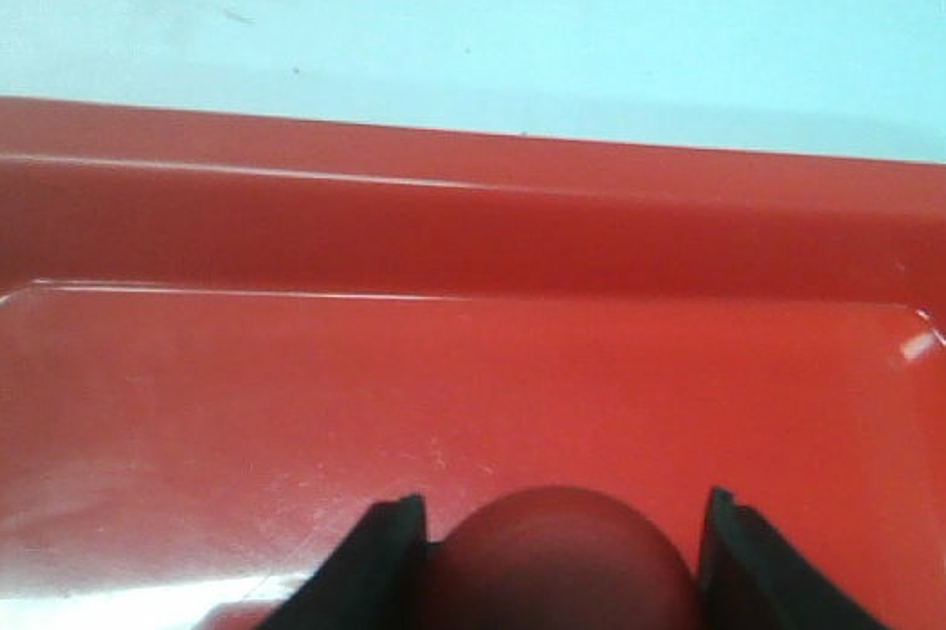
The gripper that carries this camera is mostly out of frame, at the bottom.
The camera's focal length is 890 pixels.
Query: Checking alignment with the red tray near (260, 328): does the arm go left or right?
Result: left
Query: What's the vertical misalignment between the gripper heading and the red tray, seen in the wrist cam?
Result: up: 1.6cm
Query: Along the gripper's pointing direction, how far is the fingertip plane from the red tray?
Result: 7.2cm
